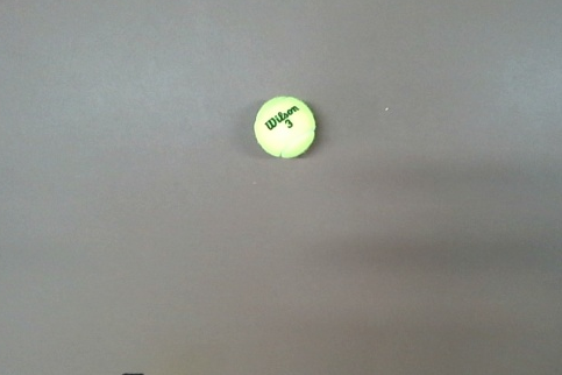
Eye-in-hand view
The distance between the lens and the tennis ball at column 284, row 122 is 48.4cm.
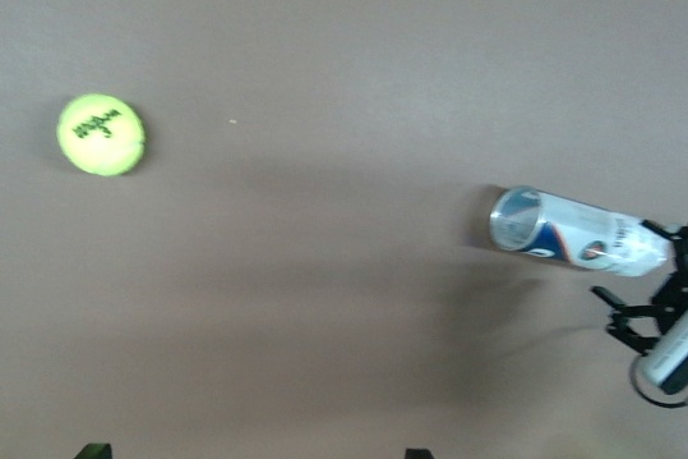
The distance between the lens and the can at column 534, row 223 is 54.5cm.
